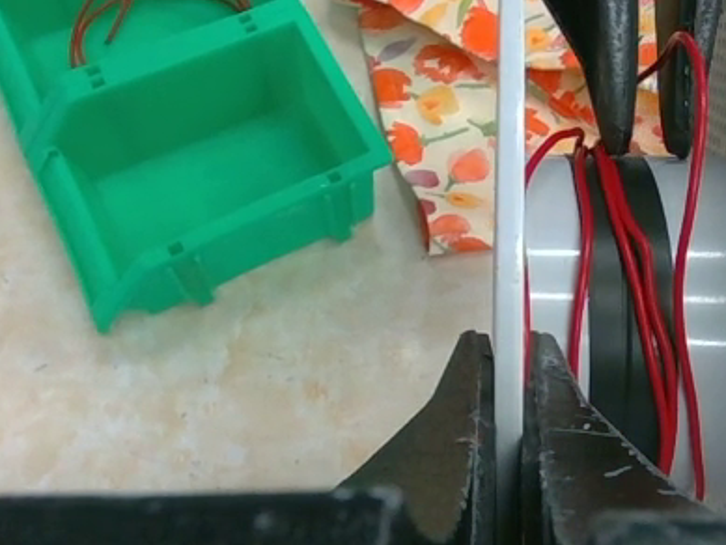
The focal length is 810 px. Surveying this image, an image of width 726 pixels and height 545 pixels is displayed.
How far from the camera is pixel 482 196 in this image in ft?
1.708

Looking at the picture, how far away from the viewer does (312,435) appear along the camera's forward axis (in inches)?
18.56

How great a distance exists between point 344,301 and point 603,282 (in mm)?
356

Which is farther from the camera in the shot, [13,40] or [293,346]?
[13,40]

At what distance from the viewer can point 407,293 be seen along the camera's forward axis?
0.504 m

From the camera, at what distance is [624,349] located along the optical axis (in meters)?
0.152

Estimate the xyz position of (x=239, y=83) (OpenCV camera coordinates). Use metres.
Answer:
(-0.073, -0.117, 0.516)

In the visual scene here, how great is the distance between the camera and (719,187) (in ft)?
0.521

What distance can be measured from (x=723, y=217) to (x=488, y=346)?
6.0 centimetres

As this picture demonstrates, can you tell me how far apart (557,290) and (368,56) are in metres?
0.446

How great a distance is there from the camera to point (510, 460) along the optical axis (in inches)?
3.43

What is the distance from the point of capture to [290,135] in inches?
21.57

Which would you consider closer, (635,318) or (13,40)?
(635,318)

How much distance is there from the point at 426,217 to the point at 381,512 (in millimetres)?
464

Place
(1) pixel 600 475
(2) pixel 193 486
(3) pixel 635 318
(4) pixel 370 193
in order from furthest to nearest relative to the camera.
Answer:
1. (4) pixel 370 193
2. (2) pixel 193 486
3. (3) pixel 635 318
4. (1) pixel 600 475

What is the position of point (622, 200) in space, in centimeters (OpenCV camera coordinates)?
(5.2, -1.5, 15.7)

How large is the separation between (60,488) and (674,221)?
1.317 feet

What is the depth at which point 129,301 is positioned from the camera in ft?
1.518

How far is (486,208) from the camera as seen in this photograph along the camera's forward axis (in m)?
0.512

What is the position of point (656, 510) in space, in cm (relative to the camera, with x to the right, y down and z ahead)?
(2.8, 2.3, 7.4)

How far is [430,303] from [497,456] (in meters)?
0.412

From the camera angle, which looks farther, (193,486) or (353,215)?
(353,215)

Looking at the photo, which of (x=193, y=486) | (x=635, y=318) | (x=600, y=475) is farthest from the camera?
(x=193, y=486)
